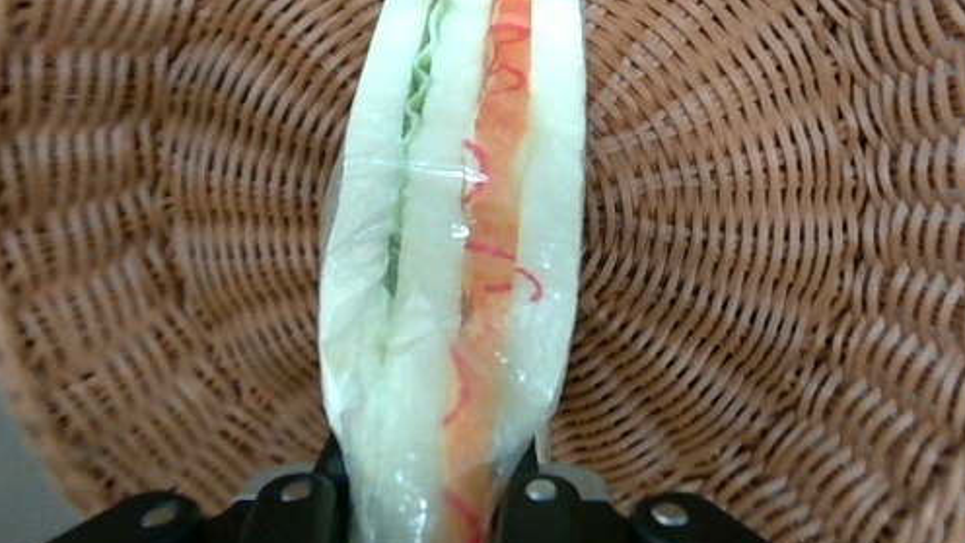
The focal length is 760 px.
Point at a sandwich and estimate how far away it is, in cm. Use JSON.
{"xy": [454, 335], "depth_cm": 13.8}
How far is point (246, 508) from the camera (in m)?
0.116
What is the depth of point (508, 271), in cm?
14.4
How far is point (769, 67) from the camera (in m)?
0.214
